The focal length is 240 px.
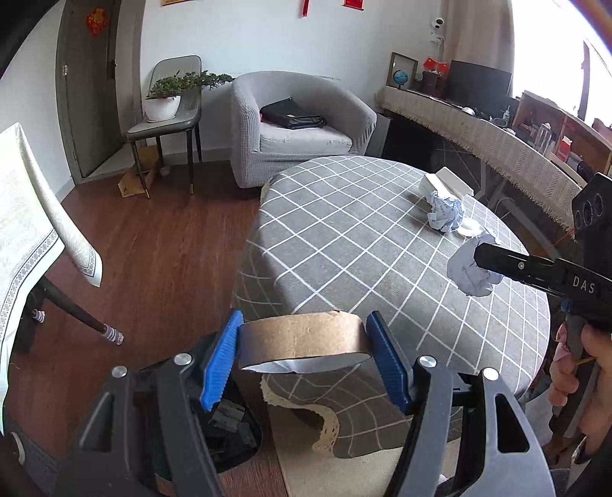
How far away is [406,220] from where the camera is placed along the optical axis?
298mm

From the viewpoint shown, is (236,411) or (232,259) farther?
(232,259)

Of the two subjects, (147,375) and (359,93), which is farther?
(359,93)

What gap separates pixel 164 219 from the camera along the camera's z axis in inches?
40.39

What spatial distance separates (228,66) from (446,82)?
5.118 ft

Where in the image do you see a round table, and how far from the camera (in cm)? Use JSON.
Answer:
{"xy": [344, 237], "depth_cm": 25.4}

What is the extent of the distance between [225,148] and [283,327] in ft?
5.493

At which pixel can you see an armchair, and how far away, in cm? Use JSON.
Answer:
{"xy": [305, 140], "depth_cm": 99.6}

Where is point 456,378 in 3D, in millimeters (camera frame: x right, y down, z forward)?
(56, 46, 65)

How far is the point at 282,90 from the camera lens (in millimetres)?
1215

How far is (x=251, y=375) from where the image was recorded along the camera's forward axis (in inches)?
23.21

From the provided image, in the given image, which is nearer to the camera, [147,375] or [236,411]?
[147,375]

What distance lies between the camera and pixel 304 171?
0.350 meters

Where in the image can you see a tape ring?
(300, 338)

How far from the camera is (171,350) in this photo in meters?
0.597

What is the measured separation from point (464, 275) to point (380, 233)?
127 mm

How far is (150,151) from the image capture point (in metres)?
1.268

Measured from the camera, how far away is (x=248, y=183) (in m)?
1.080

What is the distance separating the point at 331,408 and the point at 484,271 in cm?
20.7

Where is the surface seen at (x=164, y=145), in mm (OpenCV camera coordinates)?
(-997, -773, 1328)
